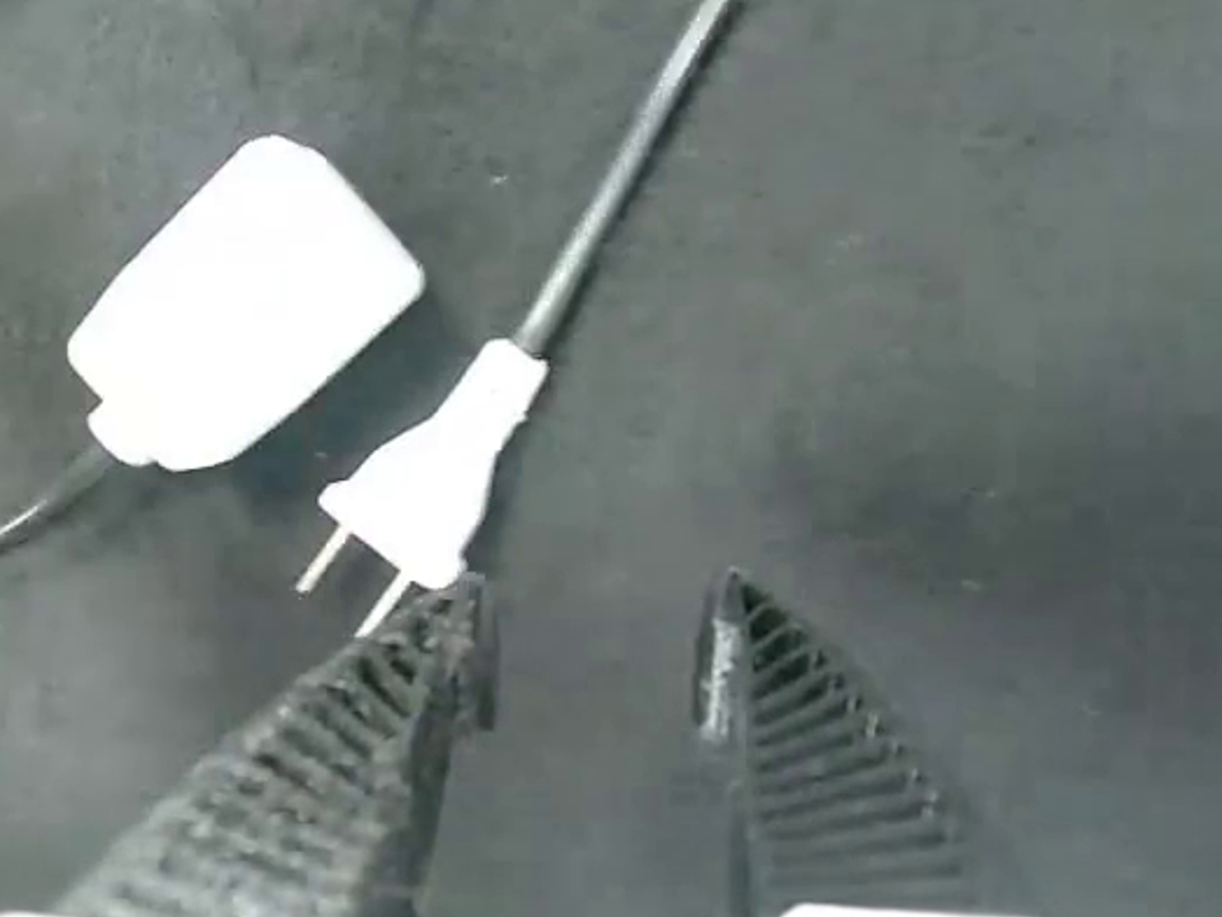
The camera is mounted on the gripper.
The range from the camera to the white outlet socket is 15.7 centimetres.
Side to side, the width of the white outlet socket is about 3.3 centimetres.
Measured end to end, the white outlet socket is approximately 5.6 centimetres.
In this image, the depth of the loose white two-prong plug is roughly 16.6 centimetres.
